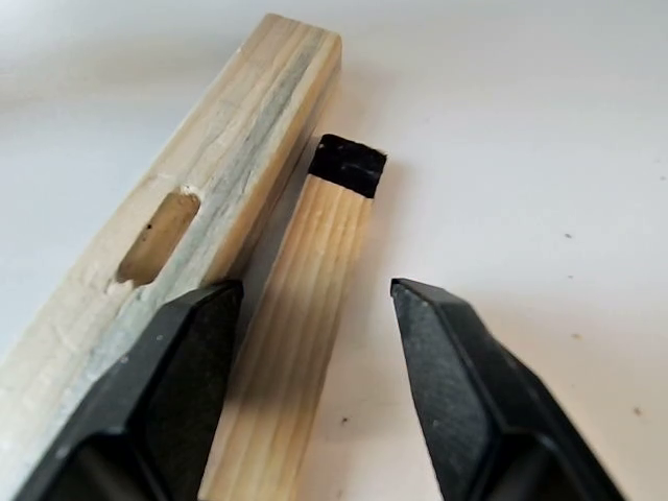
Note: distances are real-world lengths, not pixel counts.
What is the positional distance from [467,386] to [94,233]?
0.125 m

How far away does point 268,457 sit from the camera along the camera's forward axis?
0.273 ft

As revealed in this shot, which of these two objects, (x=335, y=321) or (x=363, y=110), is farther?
(x=363, y=110)

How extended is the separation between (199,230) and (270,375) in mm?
48

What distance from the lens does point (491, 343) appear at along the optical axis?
6.4 cm

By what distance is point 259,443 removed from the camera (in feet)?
0.277

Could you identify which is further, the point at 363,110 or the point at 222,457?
the point at 363,110

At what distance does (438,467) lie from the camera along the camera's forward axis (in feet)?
0.226

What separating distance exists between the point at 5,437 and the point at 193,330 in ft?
0.176

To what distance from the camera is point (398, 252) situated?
0.403 ft

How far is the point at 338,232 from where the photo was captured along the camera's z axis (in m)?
0.115

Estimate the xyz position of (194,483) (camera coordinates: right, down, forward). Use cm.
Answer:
(-2.8, 4.5, 6.7)

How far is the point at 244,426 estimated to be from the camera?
3.37 inches

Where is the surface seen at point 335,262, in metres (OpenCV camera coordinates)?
(0.002, -0.002, 0.110)

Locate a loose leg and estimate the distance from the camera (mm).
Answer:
[224, 146], 111 mm

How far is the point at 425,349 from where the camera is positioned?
75 millimetres

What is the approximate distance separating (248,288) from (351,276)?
3.5 cm
